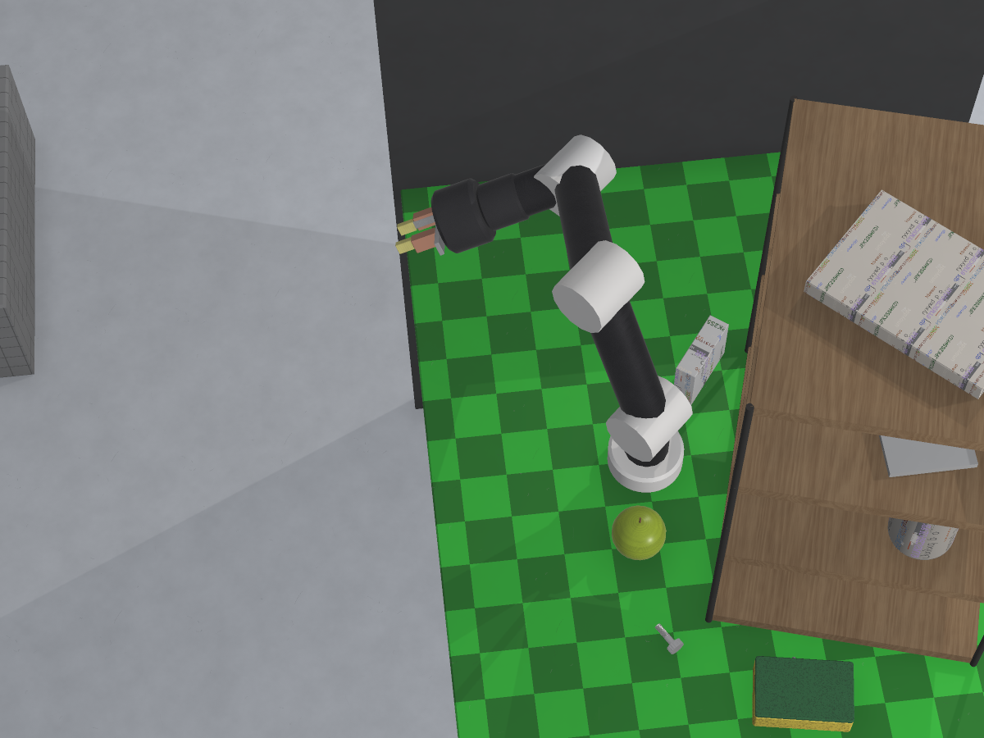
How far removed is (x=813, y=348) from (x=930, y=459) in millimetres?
217

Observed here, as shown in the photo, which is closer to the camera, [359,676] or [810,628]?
[810,628]

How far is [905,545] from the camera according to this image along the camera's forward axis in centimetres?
224.6

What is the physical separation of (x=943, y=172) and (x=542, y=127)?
27.29 inches

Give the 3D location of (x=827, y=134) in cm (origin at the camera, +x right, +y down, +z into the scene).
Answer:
(35.1, -24.5, 213.4)

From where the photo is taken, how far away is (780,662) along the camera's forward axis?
7.766 feet

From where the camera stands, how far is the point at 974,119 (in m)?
3.550

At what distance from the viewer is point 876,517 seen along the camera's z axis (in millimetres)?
2291

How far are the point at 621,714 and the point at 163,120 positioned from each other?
163.4 centimetres

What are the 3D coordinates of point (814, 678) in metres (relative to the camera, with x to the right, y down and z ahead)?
(0.372, 0.357, 2.357)

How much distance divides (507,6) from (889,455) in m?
0.728

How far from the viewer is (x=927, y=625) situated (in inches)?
94.82

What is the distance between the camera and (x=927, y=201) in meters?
2.090

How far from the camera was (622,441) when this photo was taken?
2.447m

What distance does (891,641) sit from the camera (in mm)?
2399

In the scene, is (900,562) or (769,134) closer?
(900,562)

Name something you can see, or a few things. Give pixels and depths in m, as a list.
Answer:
- bolt [671, 643]: 2.400 m
- sponge [803, 694]: 2.348 m

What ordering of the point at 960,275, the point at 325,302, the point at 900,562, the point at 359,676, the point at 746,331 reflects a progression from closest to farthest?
1. the point at 960,275
2. the point at 900,562
3. the point at 746,331
4. the point at 359,676
5. the point at 325,302
